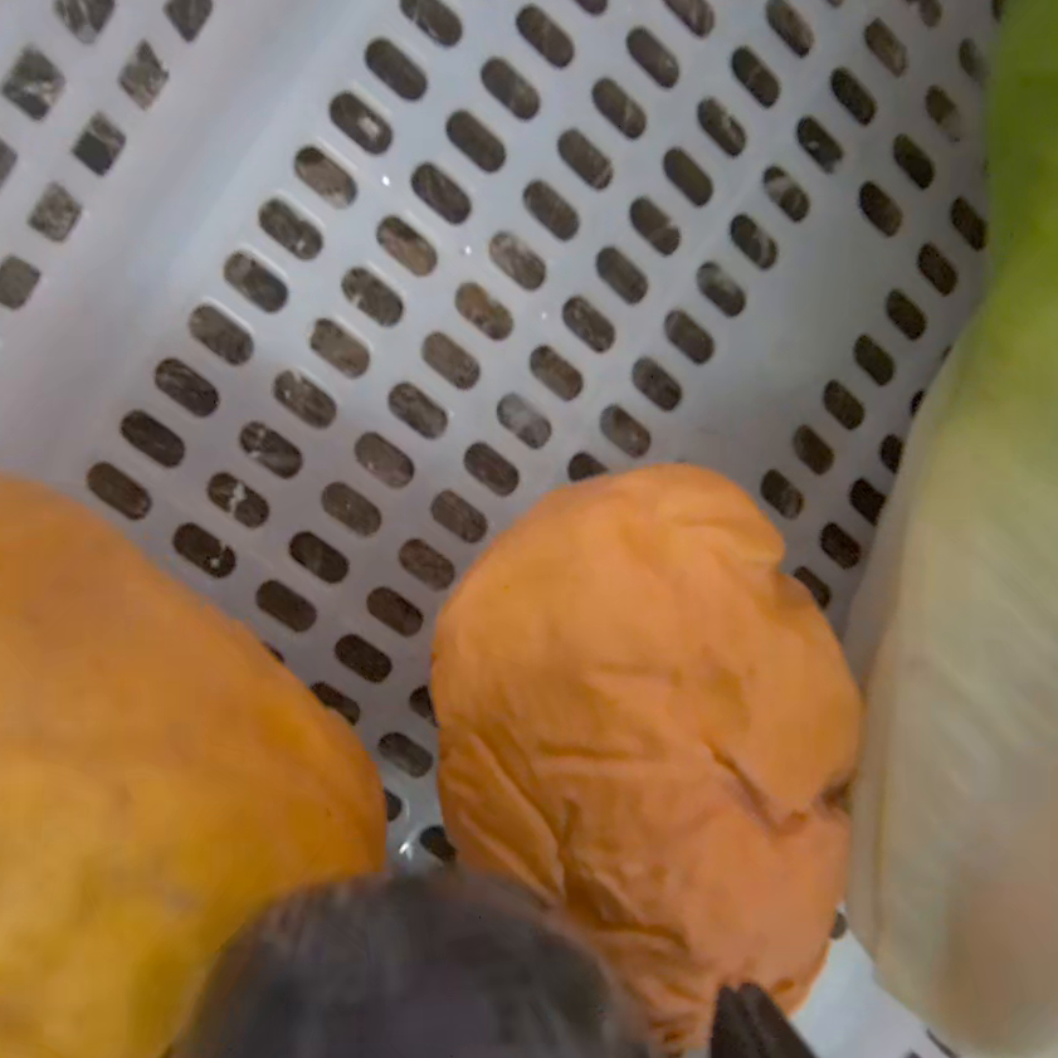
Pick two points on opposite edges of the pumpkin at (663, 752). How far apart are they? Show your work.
Actual span ≈ 5.6 cm
Edges: (452, 839), (850, 677)
Apparent span = √((850 − 452)² + (839 − 677)²) = 430 px
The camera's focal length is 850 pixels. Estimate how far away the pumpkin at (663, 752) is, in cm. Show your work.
Distance from the camera = focal length × actual span ÷ apparent span = 850 × 5.6 ÷ 430 = 11.1 cm
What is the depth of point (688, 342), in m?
0.149
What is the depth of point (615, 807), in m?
0.100
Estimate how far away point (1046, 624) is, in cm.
10.2
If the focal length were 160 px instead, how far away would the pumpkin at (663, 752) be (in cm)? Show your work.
Distance from the camera = focal length × actual span ÷ apparent span = 160 × 5.6 ÷ 430 = 2.1 cm
